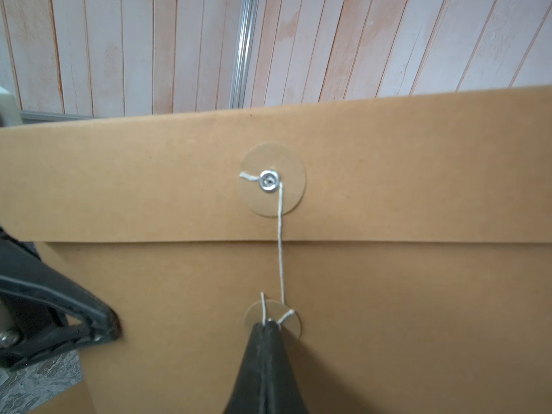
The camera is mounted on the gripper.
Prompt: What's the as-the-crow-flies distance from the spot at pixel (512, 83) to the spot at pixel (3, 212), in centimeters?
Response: 64.6

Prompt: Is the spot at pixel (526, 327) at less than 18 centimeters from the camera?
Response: Yes.

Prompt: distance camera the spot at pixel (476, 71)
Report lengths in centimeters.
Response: 44.0

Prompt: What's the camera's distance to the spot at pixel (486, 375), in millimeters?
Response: 90

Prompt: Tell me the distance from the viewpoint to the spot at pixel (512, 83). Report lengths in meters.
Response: 0.415

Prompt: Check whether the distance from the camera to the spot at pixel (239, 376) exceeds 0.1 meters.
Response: No.

